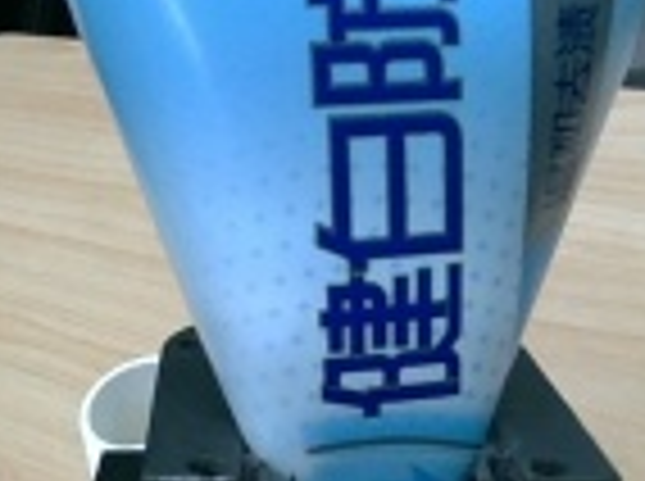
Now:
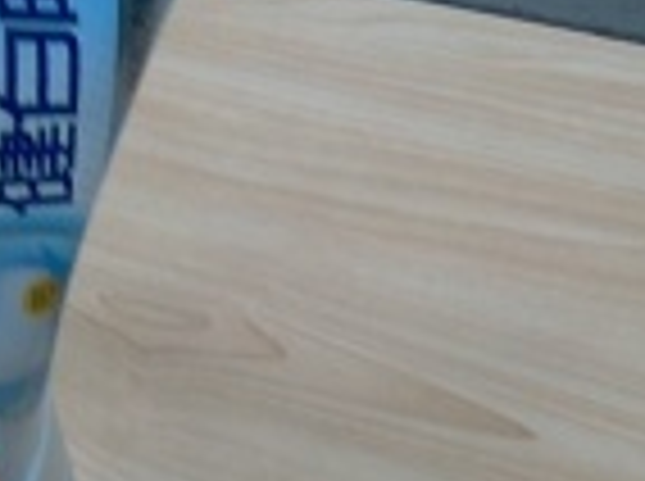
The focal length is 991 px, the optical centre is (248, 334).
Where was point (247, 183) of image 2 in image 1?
[579, 329]
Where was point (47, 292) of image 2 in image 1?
moved
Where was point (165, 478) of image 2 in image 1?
out of view
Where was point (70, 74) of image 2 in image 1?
moved
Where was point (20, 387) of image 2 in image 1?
moved
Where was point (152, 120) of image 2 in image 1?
hidden
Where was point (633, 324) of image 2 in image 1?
out of view
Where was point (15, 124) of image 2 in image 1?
moved
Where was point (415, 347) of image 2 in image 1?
out of view
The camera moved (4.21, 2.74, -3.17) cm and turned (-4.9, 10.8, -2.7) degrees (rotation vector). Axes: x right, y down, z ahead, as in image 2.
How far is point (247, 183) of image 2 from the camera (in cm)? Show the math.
In image 1: (579, 329)
Lens distortion: small
Without the rotation = (579, 329) rotated by (4.9, -10.8, 2.7) degrees = (384, 257)
Disparity in x = 384 - 247 = 137 px
Pixels from centre = 384 - 248 = 136 px
Depth = (focal length * move right - pixels from centre * move ahead) / disparity = (991 * 4.21 - 136 * (-3.17)) / 137 = (4172.11 - (-431.12)) / 137 = 4603.23 / 137 = 33.6 cm
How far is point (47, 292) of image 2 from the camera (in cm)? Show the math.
In image 1: it moved, so can't triangulate
Depth by eye: about 12.4 cm
